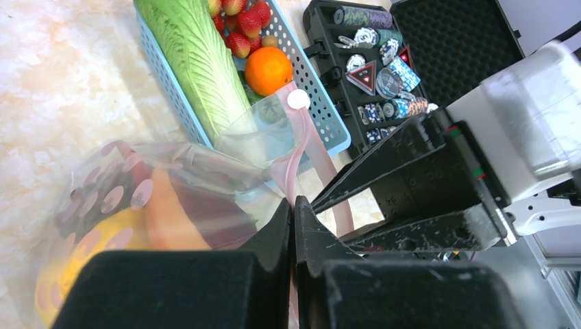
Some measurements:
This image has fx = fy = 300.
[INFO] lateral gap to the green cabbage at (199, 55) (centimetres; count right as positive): -11
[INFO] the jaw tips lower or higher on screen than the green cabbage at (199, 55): lower
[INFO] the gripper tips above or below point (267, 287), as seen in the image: above
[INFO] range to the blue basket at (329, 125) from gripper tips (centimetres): 34
